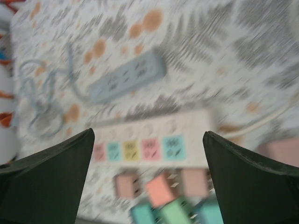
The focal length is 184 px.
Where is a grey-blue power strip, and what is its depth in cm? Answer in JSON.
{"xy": [126, 77], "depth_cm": 32.9}
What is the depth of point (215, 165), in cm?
12.2
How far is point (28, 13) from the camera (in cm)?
62.8
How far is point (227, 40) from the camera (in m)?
0.26
